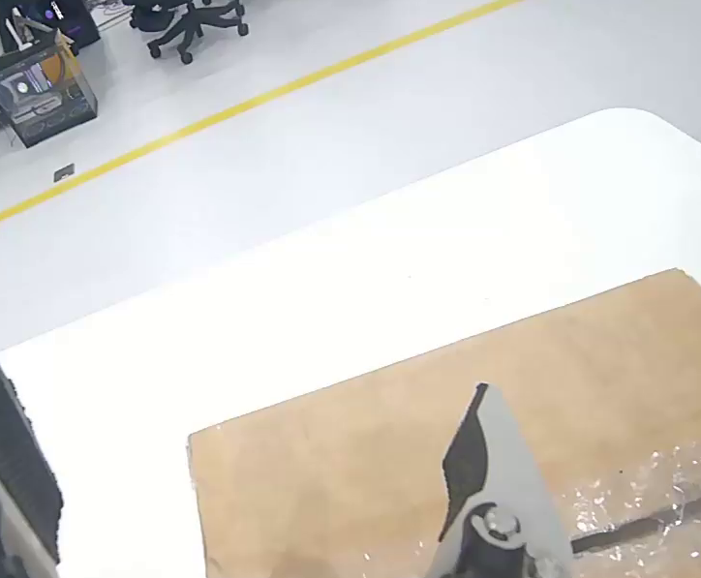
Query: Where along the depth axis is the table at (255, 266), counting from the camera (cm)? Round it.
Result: 61
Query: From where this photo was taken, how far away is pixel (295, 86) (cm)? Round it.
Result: 226
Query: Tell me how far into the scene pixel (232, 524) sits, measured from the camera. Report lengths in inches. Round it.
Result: 9
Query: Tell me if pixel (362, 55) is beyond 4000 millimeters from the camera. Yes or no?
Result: No
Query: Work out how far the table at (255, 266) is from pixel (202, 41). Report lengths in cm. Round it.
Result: 280
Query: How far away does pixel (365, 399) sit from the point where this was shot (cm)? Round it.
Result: 27
